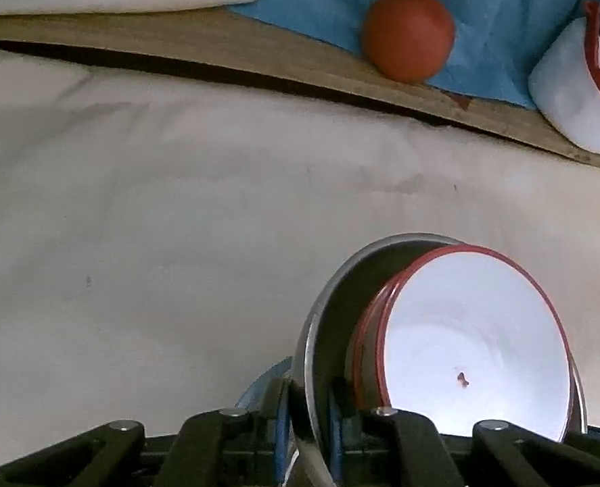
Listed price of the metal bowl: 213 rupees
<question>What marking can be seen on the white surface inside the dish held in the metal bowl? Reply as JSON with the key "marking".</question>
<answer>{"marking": "a small reddish-brown spot"}</answer>
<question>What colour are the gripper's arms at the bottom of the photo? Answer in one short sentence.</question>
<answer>The gripper's arms are black.</answer>
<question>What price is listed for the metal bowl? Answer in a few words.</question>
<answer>213 rupees</answer>
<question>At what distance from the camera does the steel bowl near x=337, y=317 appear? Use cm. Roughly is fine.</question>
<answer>17 cm, roughly.</answer>
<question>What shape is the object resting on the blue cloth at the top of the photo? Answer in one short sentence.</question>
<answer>It is round, like a ball.</answer>
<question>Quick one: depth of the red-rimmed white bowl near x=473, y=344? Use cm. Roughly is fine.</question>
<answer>That's 19 cm.</answer>
